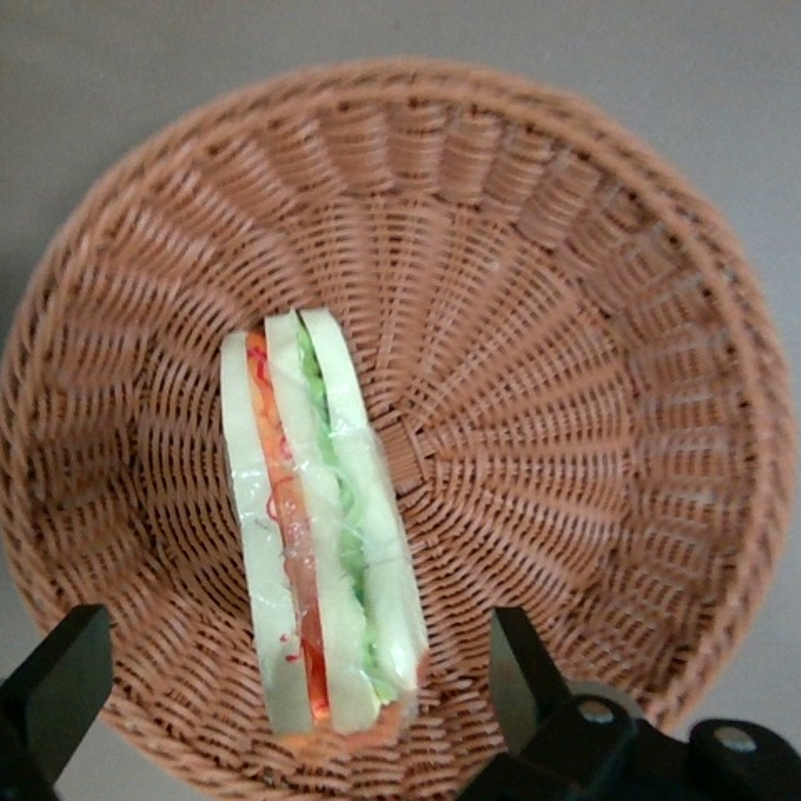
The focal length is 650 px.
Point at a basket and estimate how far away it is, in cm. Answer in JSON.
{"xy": [566, 419], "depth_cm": 27.2}
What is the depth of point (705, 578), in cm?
24.9
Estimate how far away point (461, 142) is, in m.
0.236
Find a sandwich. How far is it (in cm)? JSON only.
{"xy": [317, 534], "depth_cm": 20.9}
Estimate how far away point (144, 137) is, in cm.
27.5
